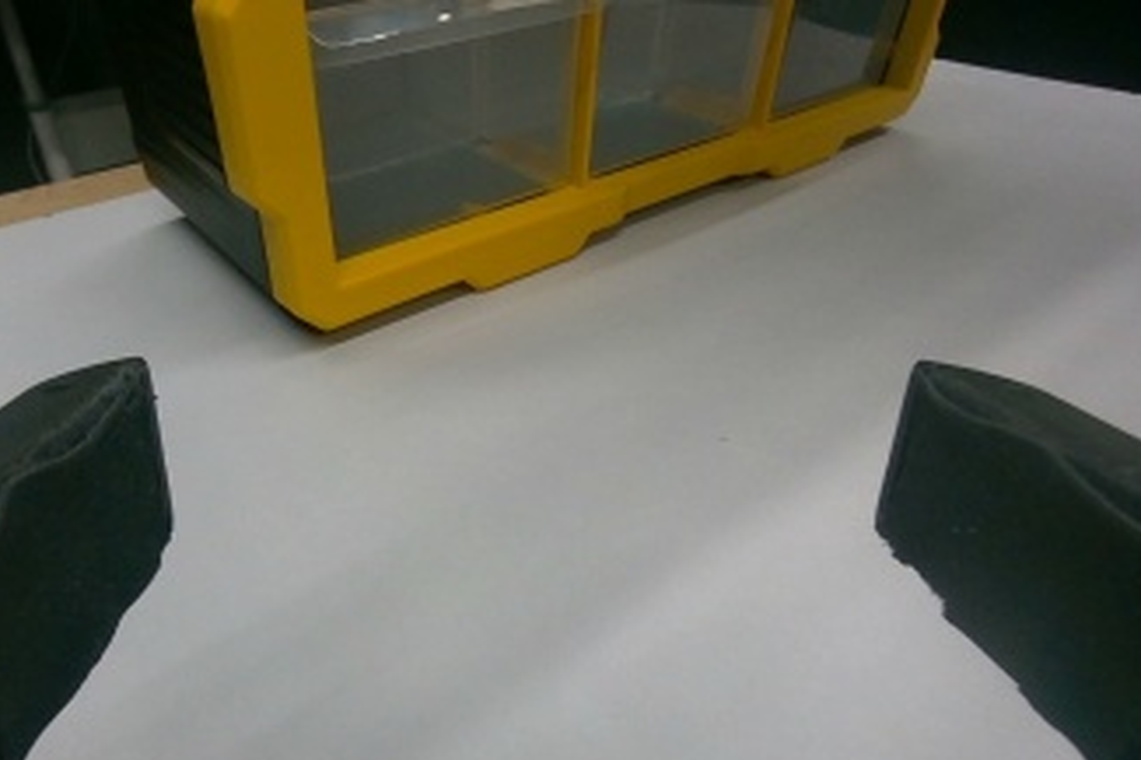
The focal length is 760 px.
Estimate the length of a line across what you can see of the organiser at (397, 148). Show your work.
Real span ≈ 32.9 cm
Opposite edges: (145, 164), (817, 164)
Span in pixels = 817 − 145 = 672 px
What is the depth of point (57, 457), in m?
0.07
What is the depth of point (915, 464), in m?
0.08
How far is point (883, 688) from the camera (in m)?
0.17
